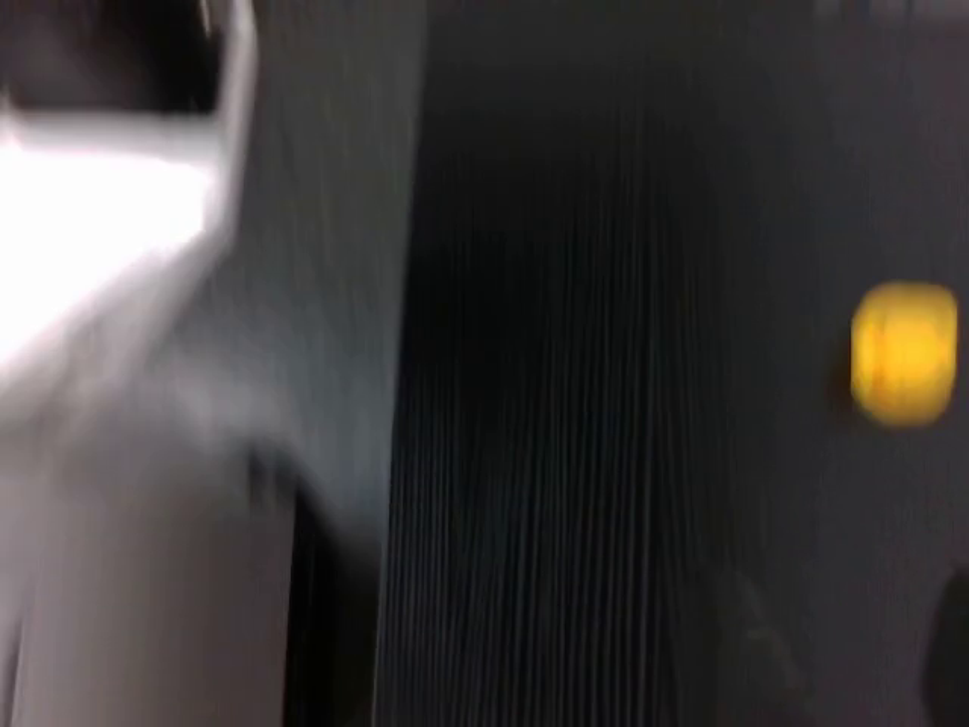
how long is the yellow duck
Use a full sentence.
Along its longest axis, the yellow duck measures 7.7 centimetres.
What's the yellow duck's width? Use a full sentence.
A gripper closing on the yellow duck needs an opening of about 5.2 centimetres.
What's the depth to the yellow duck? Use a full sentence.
Along the camera's viewing axis, the yellow duck is 46.5 centimetres out.
